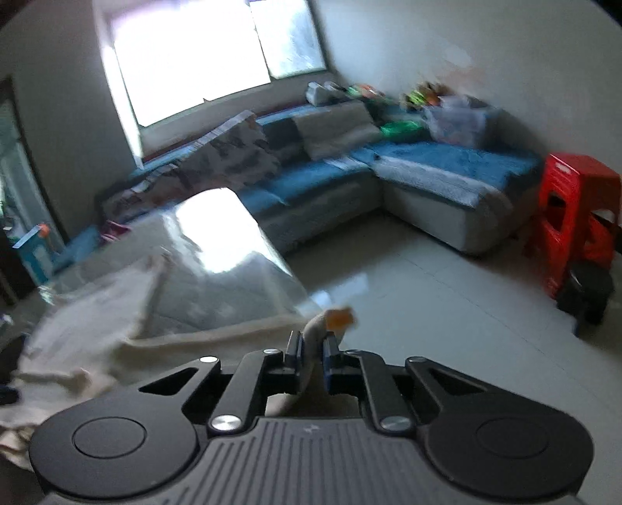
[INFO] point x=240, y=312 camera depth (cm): 26.4
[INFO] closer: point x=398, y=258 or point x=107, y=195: point x=398, y=258
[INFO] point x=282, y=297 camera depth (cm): 26.9
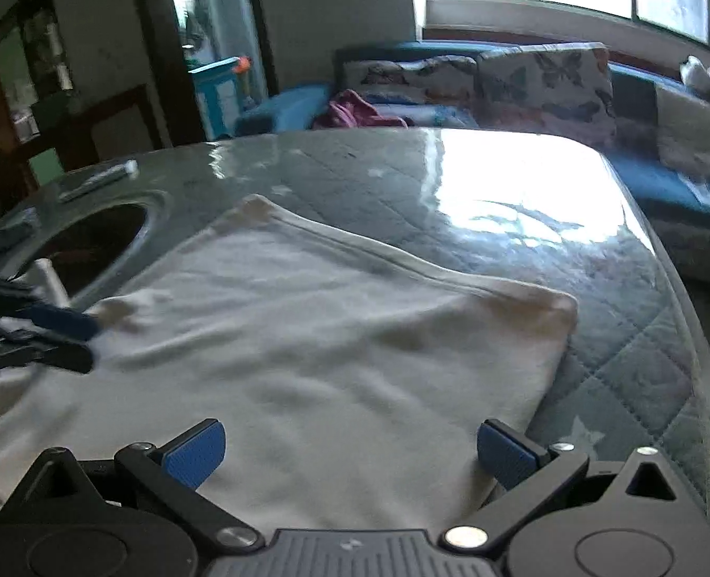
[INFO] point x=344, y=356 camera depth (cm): 19.5
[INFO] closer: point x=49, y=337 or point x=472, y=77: point x=49, y=337
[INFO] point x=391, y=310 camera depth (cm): 21.6
